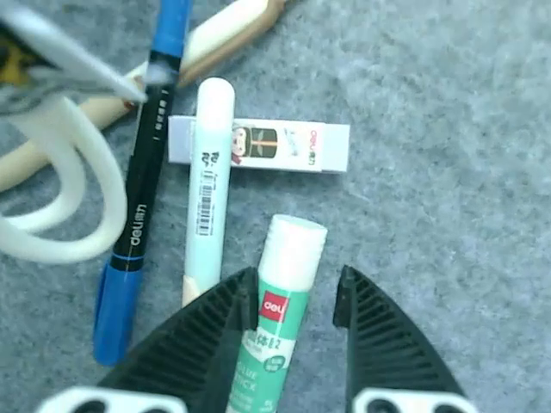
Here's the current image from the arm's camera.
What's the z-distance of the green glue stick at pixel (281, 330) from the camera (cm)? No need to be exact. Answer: around 13 cm
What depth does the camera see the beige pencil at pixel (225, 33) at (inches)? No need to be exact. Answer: around 5 in
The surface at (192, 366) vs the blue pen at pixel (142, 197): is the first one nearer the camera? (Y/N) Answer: Y
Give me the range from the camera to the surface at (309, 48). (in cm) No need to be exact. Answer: around 14 cm
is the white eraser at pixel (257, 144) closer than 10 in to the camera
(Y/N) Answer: Y
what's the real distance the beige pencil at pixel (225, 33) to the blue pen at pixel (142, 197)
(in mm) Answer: around 62 mm
